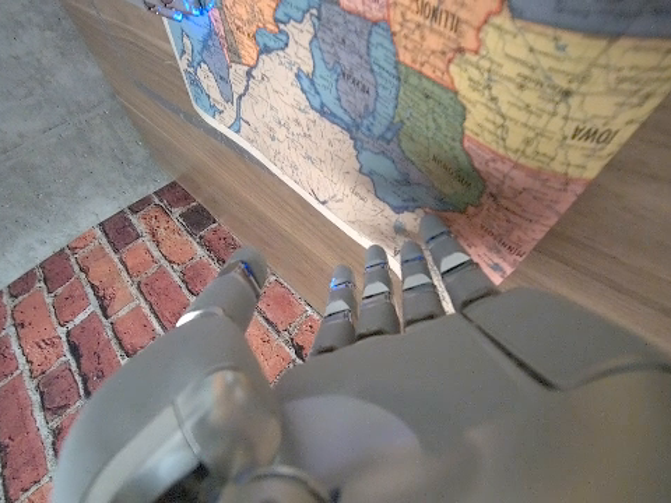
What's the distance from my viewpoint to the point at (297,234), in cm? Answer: 38.1
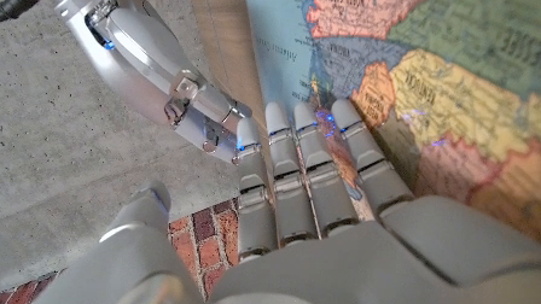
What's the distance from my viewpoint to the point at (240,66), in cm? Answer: 43.1
